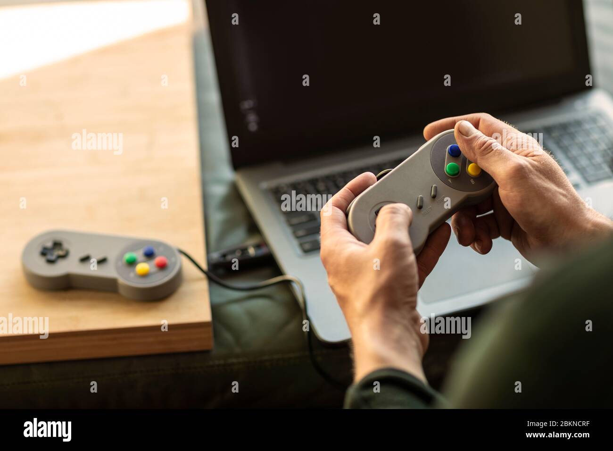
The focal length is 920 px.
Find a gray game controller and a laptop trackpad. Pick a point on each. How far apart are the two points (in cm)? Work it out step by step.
Gray game controller: at (102, 264), depth: about 79.5 cm
Laptop trackpad: at (474, 276), depth: about 82.8 cm
Gap in the image plane: about 32.9 cm
Depth gap = 82.8 - 79.5 = 3.3 cm
Total distance = sqrt(gap in the image plane^2 + depth gap^2) = sqrt(32.9^2 + 3.3^2) = 33.1 cm
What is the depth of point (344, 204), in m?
0.723
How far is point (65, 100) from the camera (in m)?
1.018
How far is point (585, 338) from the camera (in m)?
0.499
